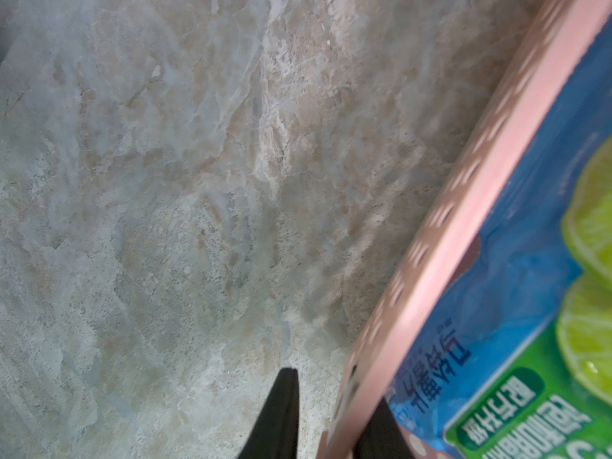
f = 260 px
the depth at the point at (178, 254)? 17.6 centimeters
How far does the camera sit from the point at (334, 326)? 15.1 centimeters
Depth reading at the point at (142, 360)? 18.8 centimeters
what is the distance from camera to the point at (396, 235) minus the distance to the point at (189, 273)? -3.4 centimeters
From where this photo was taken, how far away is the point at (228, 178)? 16.4 centimeters
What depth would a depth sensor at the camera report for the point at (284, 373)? 8.9 centimeters
